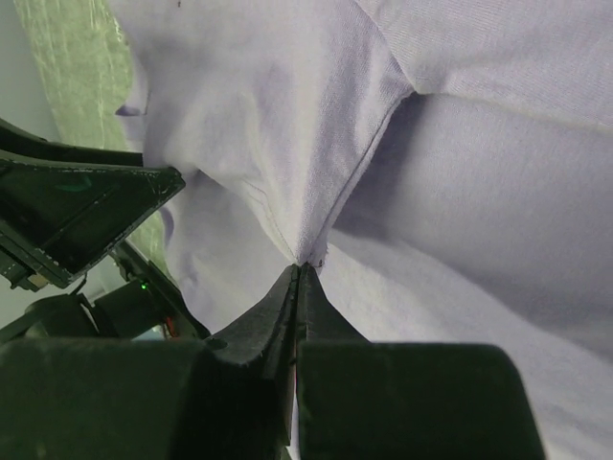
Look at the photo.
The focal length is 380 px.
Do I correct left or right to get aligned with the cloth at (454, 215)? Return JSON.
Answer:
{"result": "right"}
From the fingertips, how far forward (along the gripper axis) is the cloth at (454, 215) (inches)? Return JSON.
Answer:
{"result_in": 0.5}
